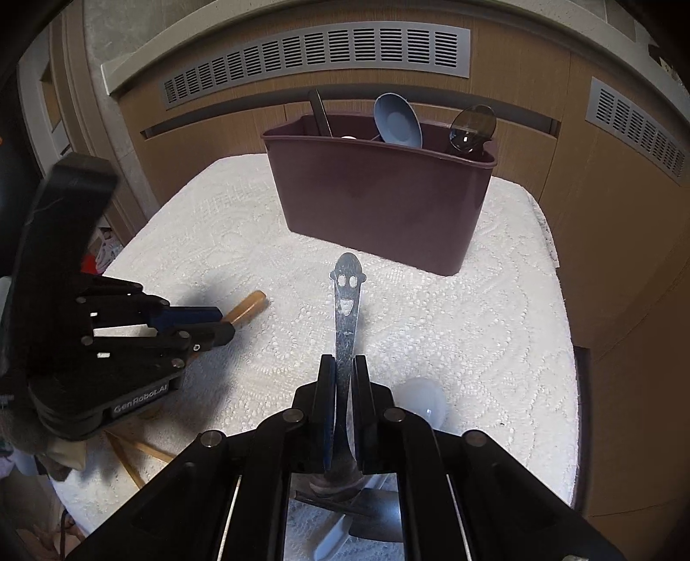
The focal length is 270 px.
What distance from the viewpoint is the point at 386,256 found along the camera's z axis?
0.762ft

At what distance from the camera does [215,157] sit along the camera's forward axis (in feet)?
1.597

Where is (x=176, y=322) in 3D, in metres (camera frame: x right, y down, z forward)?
(-0.111, 0.026, 0.148)

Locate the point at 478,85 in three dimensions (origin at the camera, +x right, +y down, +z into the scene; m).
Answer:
(0.185, -0.275, 0.263)

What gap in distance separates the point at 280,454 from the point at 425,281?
183 millimetres

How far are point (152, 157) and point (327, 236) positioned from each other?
0.632m

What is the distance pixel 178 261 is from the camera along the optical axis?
256mm

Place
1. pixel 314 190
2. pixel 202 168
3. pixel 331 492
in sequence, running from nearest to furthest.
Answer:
1. pixel 331 492
2. pixel 314 190
3. pixel 202 168

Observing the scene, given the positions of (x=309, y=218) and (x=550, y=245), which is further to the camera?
(x=550, y=245)

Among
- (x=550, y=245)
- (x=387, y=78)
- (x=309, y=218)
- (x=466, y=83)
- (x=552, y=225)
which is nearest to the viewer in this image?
(x=309, y=218)

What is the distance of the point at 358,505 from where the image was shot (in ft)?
0.357

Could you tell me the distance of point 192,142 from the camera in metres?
0.466

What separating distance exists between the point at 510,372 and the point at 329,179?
7.78 inches

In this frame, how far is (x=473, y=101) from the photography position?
11.40 inches

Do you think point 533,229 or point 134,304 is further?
point 533,229

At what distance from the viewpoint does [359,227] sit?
22.2 cm

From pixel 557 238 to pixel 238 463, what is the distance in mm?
554

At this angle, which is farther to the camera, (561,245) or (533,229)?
(561,245)

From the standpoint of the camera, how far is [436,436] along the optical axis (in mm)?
69

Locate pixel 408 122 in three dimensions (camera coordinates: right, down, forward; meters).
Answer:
(0.053, -0.134, 0.191)

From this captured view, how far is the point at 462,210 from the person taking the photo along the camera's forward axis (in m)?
0.167

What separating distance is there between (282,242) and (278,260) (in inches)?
1.05

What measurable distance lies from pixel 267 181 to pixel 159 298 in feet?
0.851
